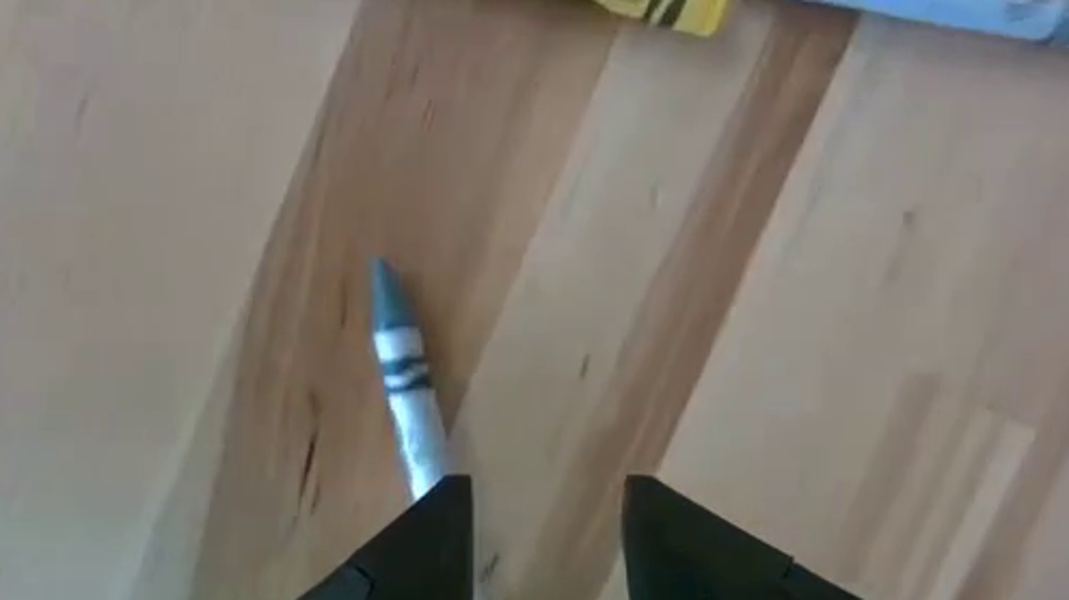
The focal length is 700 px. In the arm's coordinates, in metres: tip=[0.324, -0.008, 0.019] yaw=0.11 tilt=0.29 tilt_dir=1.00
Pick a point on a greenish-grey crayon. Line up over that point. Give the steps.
Greenish-grey crayon: pixel (409, 400)
Where the gripper would land: (515, 465)
Gap right in the picture ~ -0.022 m
Gap up in the picture ~ 0.014 m
Picture right, in the arm's axes = (cos(yaw), sin(yaw)) = (cos(0.11), sin(0.11)) = (0.994, 0.110)
Picture up, in the arm's axes = (-sin(yaw), cos(yaw)) = (-0.110, 0.994)
Move = gap right * picture right + gap up * picture up = -0.022 * (0.994, 0.110) + 0.014 * (-0.110, 0.994) = (-0.023, 0.011) m
Goal = tip + move = (0.324, -0.008) + (-0.023, 0.011) = (0.301, 0.003) m
Length of the move = sqrt((-0.023)**2 + 0.011**2) = 0.025 m
Lined up before the move (within 0.02 m)? 0.025 >= 0.02, so no
